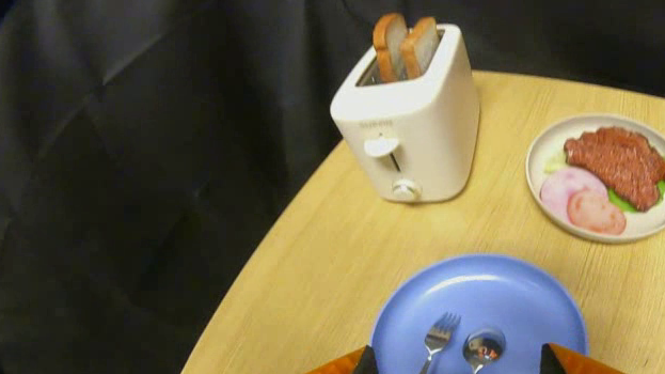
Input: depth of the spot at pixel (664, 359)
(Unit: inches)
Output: It's roughly 6.8 inches from the lens.
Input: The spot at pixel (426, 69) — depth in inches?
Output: Estimated at 15.6 inches.
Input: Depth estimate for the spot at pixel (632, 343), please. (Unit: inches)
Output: I'd estimate 8.0 inches.
